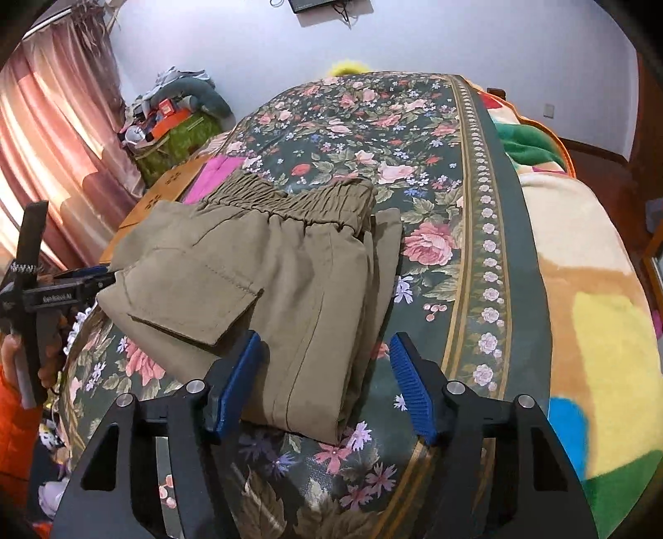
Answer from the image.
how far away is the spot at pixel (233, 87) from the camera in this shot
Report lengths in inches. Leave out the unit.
52.0
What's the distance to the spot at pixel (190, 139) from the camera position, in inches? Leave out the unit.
52.6
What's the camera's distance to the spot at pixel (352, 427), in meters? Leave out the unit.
0.096
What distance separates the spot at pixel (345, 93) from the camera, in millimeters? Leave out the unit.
602
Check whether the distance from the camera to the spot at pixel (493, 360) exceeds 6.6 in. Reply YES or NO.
NO.
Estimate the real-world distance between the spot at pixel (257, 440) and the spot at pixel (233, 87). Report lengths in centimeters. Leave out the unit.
191.9
